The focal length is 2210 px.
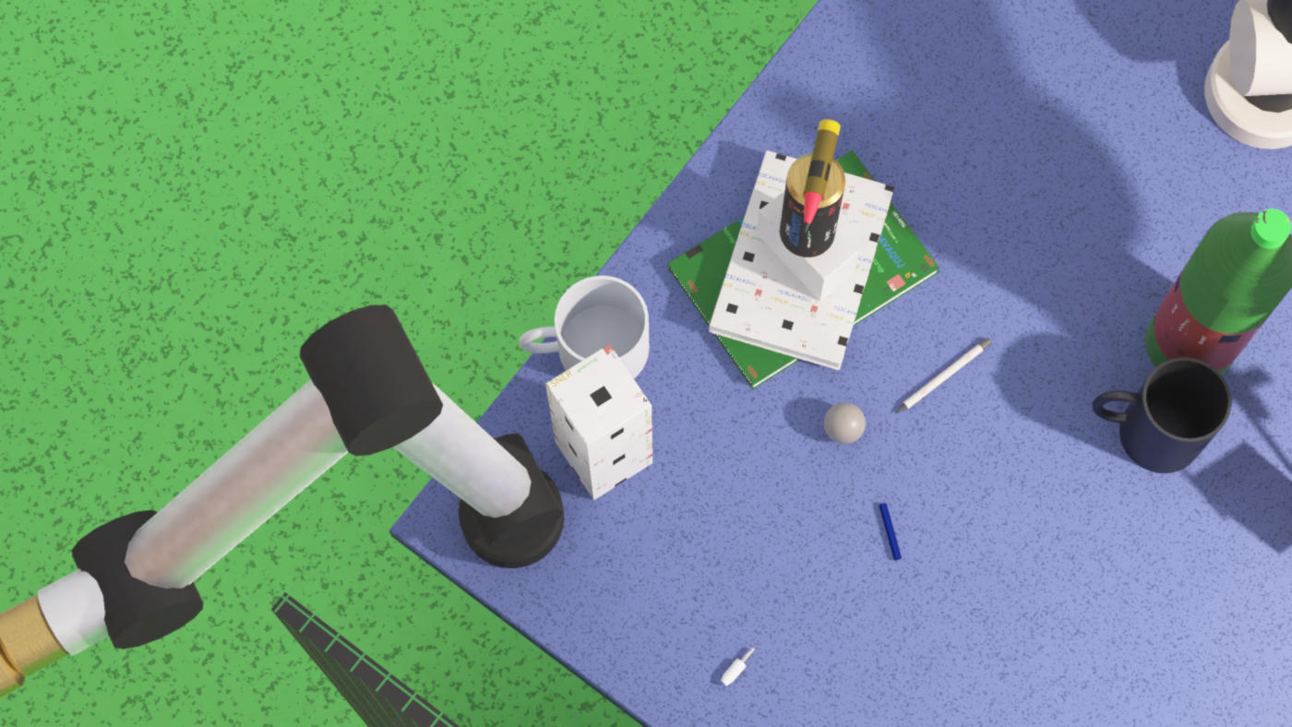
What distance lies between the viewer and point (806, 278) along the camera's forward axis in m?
2.13

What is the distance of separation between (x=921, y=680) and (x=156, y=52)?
5.529 ft

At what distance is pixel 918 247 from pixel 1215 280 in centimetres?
34.3

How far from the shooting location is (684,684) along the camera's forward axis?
6.790 feet

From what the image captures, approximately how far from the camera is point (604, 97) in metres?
3.20

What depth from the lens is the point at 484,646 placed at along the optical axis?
295.0cm

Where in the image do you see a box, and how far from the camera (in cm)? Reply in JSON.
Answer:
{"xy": [601, 422], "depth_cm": 194.8}

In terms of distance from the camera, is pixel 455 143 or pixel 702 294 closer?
pixel 702 294

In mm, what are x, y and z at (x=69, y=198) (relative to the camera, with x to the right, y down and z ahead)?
(-821, -235, 3155)

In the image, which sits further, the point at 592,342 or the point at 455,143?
the point at 455,143

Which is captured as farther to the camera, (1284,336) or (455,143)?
(455,143)

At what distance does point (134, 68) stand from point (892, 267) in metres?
1.47

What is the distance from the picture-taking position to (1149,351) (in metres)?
2.16

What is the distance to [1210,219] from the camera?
2.21 meters

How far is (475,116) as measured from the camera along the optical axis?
318.9 cm

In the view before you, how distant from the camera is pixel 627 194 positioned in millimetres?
3150

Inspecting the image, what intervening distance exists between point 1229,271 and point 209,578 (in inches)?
61.71

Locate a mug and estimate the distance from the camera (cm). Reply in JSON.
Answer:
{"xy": [1176, 408], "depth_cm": 214.5}

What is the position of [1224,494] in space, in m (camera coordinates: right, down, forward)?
(0.554, 0.125, 2.122)
